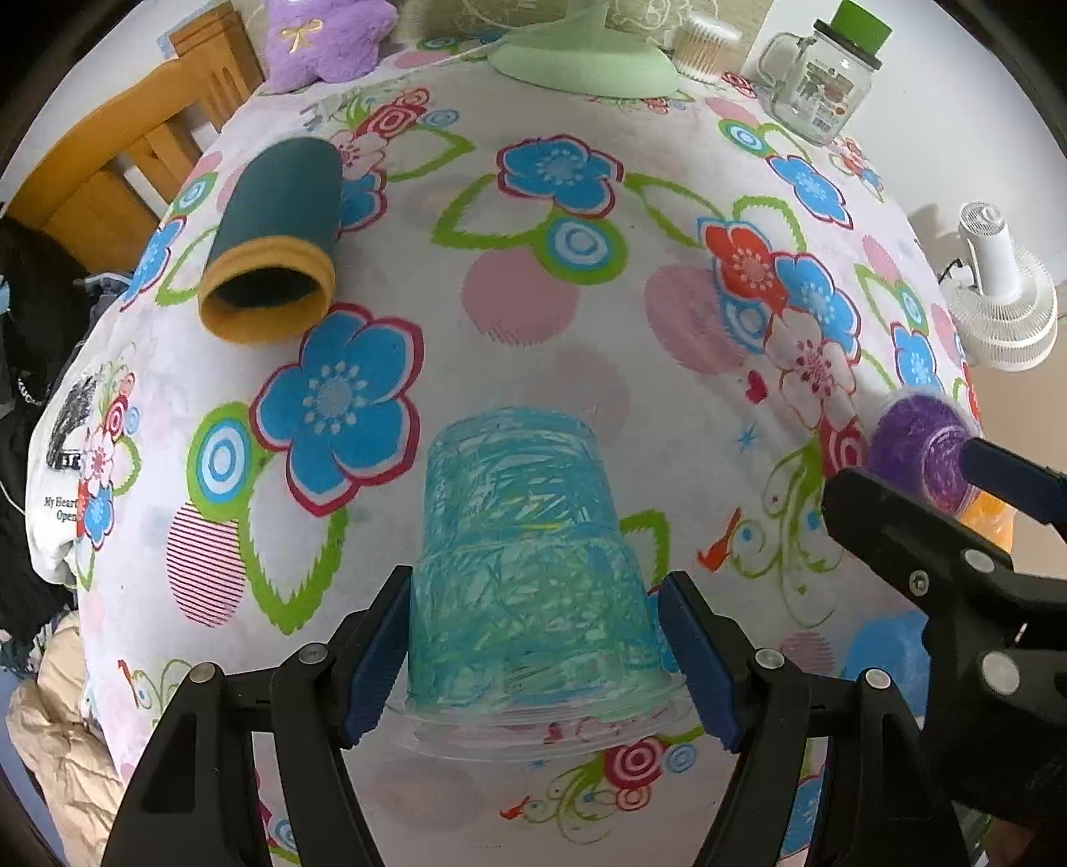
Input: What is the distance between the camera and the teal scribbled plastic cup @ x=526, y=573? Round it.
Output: 3 inches
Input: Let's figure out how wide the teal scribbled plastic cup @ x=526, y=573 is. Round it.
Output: 2 inches
